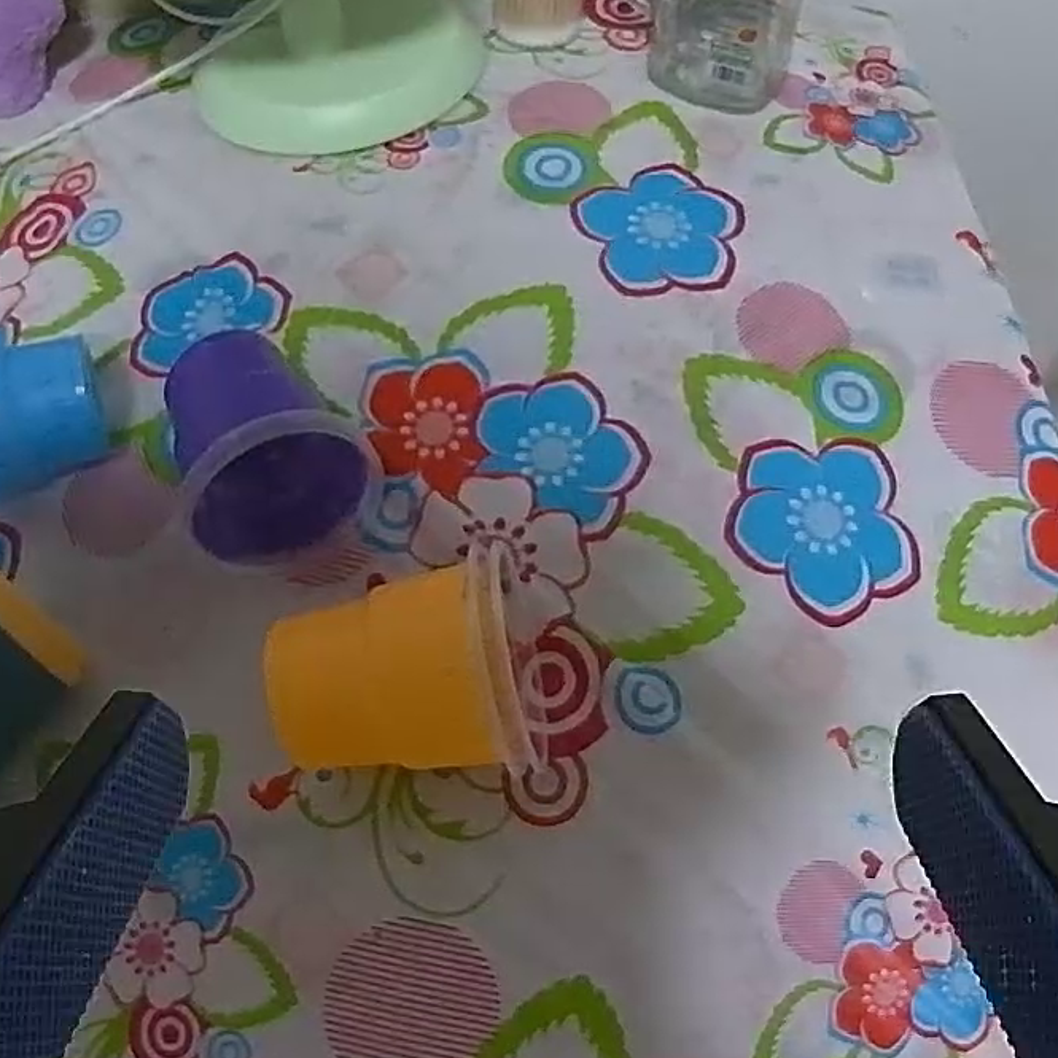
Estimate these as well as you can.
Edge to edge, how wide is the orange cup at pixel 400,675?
6 cm
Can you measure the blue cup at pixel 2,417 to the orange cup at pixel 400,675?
20 cm
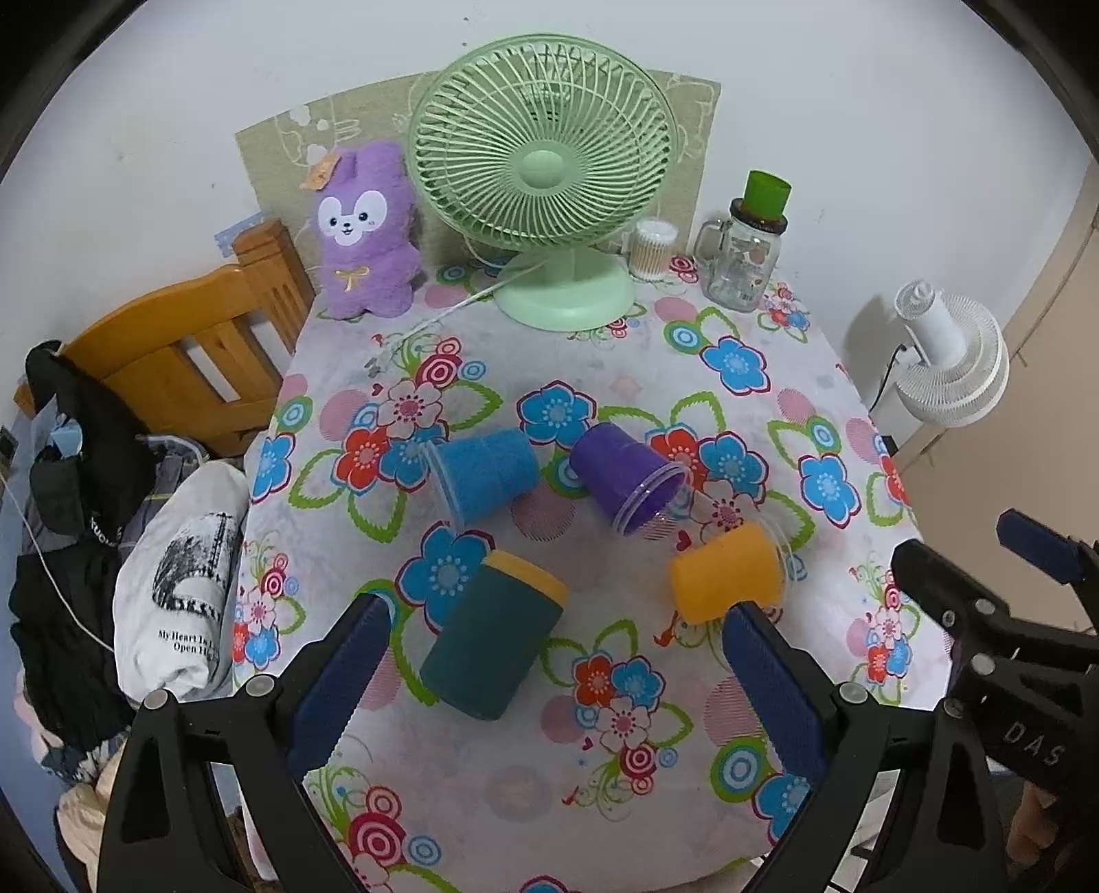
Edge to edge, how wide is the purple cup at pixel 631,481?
6 cm
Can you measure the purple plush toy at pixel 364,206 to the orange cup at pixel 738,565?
51 cm
